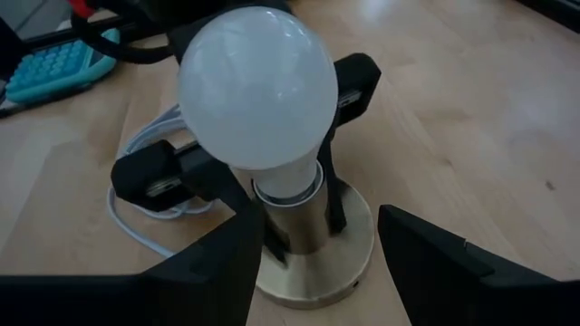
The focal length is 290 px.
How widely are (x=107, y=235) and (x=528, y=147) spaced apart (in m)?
0.358

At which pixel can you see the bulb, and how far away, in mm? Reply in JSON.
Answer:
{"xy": [258, 86], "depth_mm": 94}

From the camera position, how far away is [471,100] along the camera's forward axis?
279 millimetres

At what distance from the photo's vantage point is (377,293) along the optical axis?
186 mm

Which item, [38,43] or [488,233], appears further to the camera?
[38,43]

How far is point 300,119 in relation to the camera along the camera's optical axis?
3.92 inches

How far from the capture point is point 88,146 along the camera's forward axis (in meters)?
0.331

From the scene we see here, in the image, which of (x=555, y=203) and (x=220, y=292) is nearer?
(x=220, y=292)

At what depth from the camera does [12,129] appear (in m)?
0.378

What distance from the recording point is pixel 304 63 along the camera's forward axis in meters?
0.098

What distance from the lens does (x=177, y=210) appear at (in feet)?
0.823

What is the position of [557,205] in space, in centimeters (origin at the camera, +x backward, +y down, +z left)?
(-20.2, 2.8, -18.4)

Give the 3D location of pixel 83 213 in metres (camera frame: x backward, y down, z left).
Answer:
(-0.269, 0.045, 0.192)

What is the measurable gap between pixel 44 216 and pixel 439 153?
363mm

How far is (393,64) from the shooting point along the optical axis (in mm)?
335

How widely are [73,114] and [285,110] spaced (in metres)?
0.399

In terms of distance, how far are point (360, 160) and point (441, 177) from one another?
2.58 inches

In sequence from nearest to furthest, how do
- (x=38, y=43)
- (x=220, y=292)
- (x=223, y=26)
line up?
(x=220, y=292), (x=223, y=26), (x=38, y=43)
